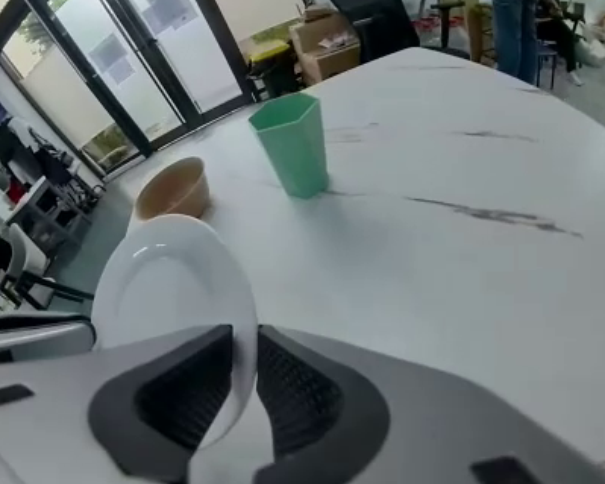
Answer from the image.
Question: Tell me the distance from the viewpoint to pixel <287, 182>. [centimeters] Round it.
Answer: 23 centimetres

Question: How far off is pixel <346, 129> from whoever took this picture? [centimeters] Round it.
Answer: 30 centimetres

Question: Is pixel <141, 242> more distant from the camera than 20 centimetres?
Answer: no

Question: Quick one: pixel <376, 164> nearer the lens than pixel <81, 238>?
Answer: yes

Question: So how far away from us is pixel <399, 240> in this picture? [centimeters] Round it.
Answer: 20 centimetres

